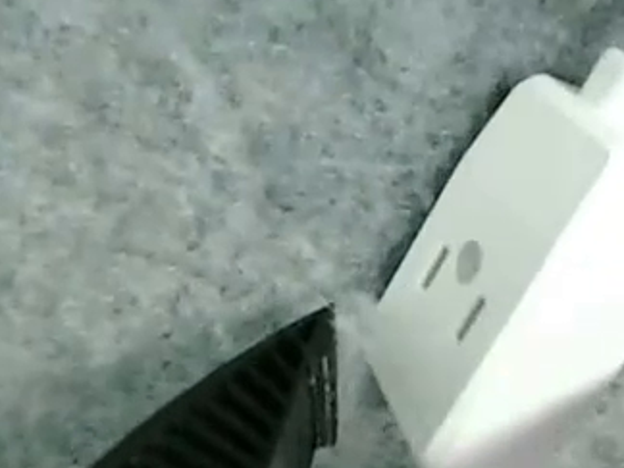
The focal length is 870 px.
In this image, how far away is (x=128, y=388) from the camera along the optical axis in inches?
5.13

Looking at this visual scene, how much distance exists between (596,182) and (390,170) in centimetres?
3.0

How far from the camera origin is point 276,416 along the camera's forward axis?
109mm

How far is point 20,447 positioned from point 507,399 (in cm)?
7.4

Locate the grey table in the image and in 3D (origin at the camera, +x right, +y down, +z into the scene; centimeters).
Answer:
[56,0], at (-3.0, -2.8, 10.5)

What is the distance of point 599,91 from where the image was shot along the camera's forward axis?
100 millimetres

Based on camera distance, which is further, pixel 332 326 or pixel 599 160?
pixel 332 326

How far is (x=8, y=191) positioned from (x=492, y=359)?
0.214 ft

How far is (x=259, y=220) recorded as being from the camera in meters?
0.118

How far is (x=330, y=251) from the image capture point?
0.396 feet

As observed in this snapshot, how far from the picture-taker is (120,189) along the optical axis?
0.116m

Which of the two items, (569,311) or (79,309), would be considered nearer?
(569,311)

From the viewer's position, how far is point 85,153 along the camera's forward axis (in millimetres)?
114

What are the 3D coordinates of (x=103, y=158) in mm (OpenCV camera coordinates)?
(-27, -10, 114)

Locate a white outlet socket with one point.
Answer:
(546,297)

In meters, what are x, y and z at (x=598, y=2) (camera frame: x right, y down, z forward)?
(0.036, -0.029, 0.106)

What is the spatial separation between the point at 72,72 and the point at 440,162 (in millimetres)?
48

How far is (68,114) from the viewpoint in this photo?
0.111 metres
